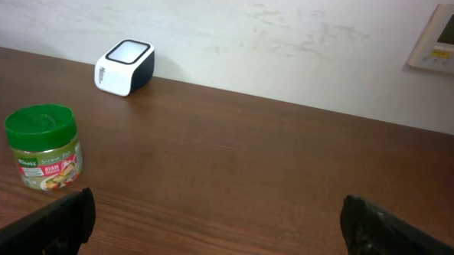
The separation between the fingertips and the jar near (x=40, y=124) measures 26 centimetres.
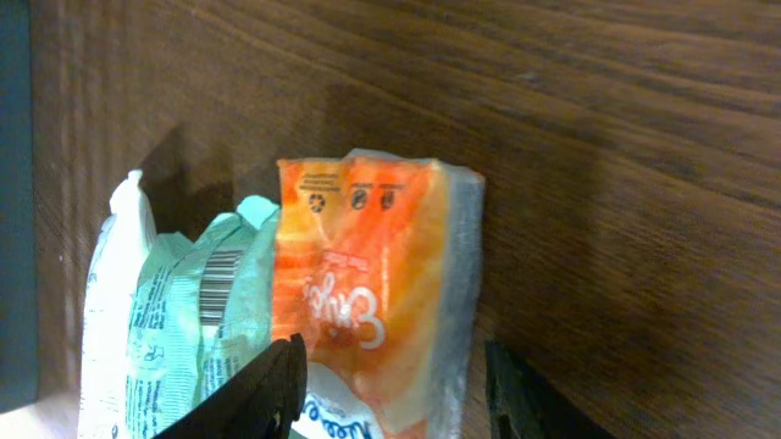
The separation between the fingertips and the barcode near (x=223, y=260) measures 6 centimetres.
